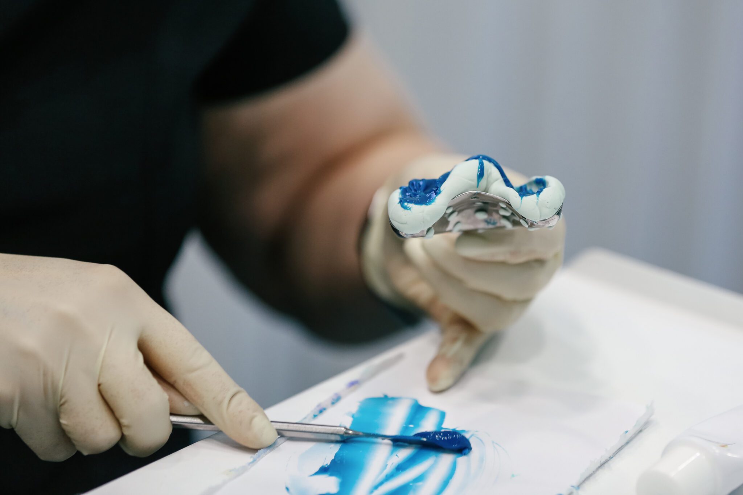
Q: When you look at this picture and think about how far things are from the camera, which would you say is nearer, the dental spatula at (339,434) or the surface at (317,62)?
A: Closer: the dental spatula at (339,434)
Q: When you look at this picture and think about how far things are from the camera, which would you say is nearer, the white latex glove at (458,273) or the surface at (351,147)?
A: Closer: the white latex glove at (458,273)
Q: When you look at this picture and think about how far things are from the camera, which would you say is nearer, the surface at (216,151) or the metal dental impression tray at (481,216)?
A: Closer: the metal dental impression tray at (481,216)
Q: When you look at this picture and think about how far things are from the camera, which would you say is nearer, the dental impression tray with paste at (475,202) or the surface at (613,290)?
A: Closer: the dental impression tray with paste at (475,202)
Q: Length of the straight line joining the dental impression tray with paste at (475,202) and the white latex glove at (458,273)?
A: About 6.0 cm.
